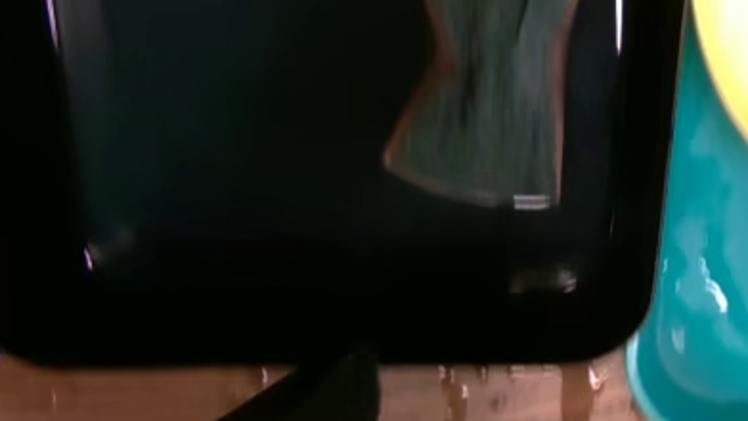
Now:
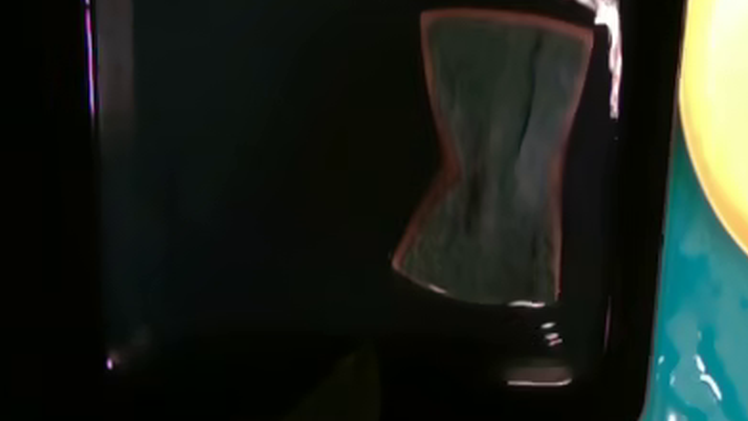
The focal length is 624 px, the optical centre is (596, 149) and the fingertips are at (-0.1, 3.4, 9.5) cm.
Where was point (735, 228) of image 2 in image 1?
out of view
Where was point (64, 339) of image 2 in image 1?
[41, 239]
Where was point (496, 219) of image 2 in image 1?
[493, 109]
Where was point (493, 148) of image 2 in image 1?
[489, 33]
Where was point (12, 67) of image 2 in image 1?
out of view
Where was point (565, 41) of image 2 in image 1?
out of view
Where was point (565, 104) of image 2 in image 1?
out of view
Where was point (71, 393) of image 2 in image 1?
[56, 295]
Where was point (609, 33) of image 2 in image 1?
out of view
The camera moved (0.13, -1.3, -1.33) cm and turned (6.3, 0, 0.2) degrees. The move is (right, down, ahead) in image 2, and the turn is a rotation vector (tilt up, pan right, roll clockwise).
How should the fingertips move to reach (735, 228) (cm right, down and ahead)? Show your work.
In image 1: out of view, so can't triangulate
Depth by eye ≈ 21.4 cm
Right of the camera = (x − centre x) × depth ÷ focal length = (735 − 596) × 21.4 ÷ 624 = 4.8 cm
Down from the camera = (y − centre y) × depth ÷ focal length = (228 − 149) × 21.4 ÷ 624 = 2.7 cm
Offset = (right, down, depth) − fingertips = (4.8, 2.7, 21.4) − (-0.1, 3.4, 9.5) = (4.9, -0.7, 11.9) cm
Between the fingers? no
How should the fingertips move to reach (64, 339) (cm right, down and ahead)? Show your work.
In image 1: (41, 239)
Lens distortion: small
Without the rotation = (41, 239) rotated by (-6.3, 0, -0.2) degrees = (29, 312)
Shift in x = 29 − 64 = -35 px
Pixels from centre = 29 − 596 = -567 px
Depth = (focal length × move right − pixels from centre × move ahead) ÷ shift = (624 × 0.13 − (-567) × (-1.33)) ÷ (-35) = (81.12 − 754.11) ÷ (-35) = -672.99 ÷ (-35) = 19.2 cm
Right of the camera ≈ -16.6 cm
Down from the camera ≈ 5.9 cm
Offset = (right, down, depth) − fingertips = (-16.6, 5.9, 19.2) − (-0.1, 3.4, 9.5) = (-16.5, 2.5, 9.7) cm
Between the fingers? no
